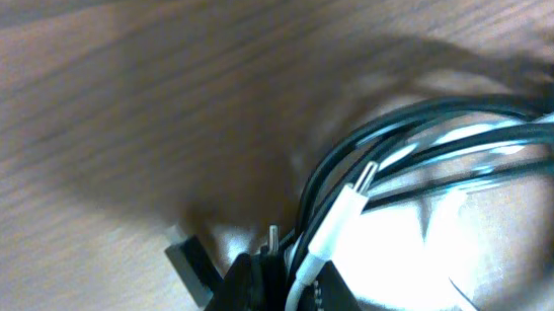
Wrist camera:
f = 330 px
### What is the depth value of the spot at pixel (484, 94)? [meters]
0.100 meters

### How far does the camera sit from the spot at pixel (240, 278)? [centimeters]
7.8 centimeters

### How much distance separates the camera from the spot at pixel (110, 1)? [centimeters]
9.3 centimeters

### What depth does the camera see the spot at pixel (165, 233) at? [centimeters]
11.1 centimeters

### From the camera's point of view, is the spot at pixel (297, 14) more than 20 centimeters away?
no

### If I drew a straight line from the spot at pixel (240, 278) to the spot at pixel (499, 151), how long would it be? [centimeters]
8.9 centimeters

